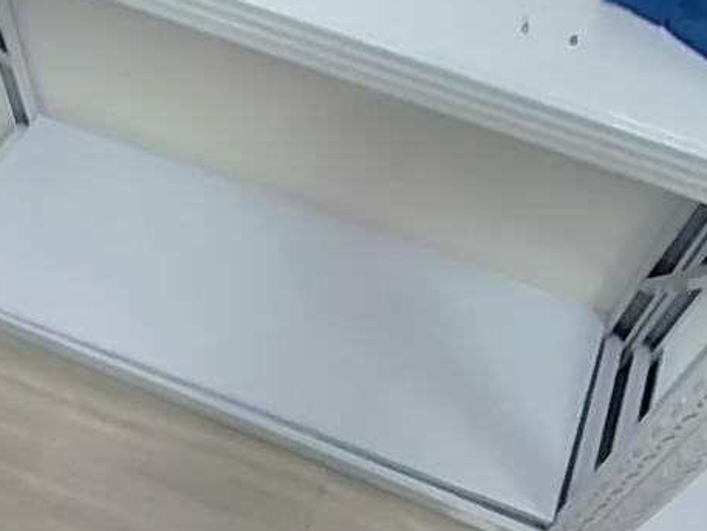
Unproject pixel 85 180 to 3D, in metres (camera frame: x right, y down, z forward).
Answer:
(-0.535, -0.167, 1.852)

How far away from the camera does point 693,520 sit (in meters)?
1.925

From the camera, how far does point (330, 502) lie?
151.2 cm

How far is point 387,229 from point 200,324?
1.559 ft

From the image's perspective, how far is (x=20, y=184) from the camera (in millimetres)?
1820

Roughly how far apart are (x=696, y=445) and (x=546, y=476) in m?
0.458

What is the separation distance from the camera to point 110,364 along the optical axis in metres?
1.698

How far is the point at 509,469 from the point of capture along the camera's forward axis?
1.551 m

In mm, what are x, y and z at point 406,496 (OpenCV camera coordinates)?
(92, 400, 1544)

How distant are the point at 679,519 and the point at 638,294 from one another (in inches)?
26.32

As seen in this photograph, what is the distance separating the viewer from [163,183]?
1.862 m

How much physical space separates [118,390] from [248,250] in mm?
400

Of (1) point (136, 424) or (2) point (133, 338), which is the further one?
(2) point (133, 338)

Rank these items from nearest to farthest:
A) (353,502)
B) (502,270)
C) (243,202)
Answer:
(353,502) → (502,270) → (243,202)

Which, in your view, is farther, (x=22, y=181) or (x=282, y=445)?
(x=22, y=181)

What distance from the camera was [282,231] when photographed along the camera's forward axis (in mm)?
1862

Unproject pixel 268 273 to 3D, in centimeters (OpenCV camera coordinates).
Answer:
(-17.8, 1.9, 191.5)

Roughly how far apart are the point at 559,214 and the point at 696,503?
78.9 cm

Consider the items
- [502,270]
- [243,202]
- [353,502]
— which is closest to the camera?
[353,502]

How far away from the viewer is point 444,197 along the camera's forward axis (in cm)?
169.3

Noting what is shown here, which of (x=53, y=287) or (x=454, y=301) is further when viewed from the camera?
(x=53, y=287)

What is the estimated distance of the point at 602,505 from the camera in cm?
132.3

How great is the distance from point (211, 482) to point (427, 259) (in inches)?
23.47
